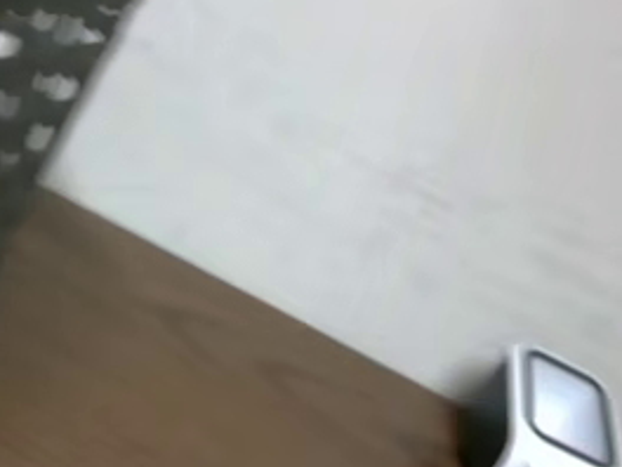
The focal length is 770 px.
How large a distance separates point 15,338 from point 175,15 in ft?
0.932

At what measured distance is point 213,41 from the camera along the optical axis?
58.8 centimetres

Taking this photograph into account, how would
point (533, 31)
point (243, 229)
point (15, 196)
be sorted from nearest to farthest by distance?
1. point (15, 196)
2. point (533, 31)
3. point (243, 229)

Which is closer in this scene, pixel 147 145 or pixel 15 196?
pixel 15 196

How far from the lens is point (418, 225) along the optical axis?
2.048 ft

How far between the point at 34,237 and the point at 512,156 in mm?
357

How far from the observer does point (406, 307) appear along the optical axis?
2.120 feet

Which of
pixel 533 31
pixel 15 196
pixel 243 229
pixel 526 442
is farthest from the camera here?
pixel 243 229

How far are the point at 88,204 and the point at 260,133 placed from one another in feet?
0.515

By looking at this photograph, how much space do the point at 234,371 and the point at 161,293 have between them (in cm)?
8.9

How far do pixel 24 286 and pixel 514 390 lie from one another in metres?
0.342

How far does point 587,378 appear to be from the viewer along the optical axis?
602mm

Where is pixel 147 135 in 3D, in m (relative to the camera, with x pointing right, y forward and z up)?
(-0.133, 0.611, 0.079)

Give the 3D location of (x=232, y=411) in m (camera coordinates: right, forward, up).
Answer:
(-0.051, 0.482, -0.114)

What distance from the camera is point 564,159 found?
0.606 meters

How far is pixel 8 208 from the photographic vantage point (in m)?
0.278

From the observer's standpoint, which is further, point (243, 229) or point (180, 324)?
point (243, 229)

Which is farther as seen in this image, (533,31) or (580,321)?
(580,321)

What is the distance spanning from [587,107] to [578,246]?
103 millimetres

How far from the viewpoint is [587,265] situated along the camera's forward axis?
0.630 metres

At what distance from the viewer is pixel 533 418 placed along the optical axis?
544 millimetres

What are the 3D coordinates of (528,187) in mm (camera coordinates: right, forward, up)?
(156, 613, 32)

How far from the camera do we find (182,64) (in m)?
0.594
